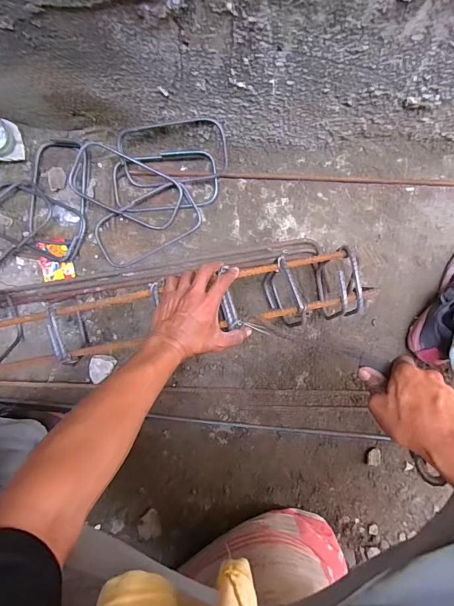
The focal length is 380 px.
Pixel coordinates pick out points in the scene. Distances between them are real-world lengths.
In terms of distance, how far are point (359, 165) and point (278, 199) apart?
18.8cm

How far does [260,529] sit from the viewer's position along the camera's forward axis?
0.635 m

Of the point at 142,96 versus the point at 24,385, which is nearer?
the point at 142,96

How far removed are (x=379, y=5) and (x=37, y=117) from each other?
61.5cm

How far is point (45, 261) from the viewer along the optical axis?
2.481 ft

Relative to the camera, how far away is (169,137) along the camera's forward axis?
0.753 metres

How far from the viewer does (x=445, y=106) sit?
0.663 m

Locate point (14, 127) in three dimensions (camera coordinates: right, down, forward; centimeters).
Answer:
(-40.9, -33.8, 72.7)

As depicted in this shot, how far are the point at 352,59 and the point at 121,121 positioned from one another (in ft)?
1.382

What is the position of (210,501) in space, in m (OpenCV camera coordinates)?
(-0.032, 0.382, 0.728)

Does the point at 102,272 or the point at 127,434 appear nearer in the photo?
the point at 127,434

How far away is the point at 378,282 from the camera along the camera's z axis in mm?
777

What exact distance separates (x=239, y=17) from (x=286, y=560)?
774mm

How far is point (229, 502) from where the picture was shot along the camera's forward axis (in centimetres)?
72.6

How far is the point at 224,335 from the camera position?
1.791 feet

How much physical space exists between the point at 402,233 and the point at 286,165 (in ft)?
0.918

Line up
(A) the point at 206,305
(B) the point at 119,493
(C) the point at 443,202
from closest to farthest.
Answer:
(A) the point at 206,305, (B) the point at 119,493, (C) the point at 443,202

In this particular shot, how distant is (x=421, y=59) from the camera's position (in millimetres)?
555

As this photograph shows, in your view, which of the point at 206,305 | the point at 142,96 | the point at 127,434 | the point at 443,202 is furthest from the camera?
the point at 443,202

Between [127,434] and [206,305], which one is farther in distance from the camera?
[206,305]

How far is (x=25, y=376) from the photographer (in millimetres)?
800

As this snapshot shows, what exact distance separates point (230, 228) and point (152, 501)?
21.74 inches

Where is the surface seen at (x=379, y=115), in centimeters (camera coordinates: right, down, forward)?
(27.6, -33.9, 68.4)
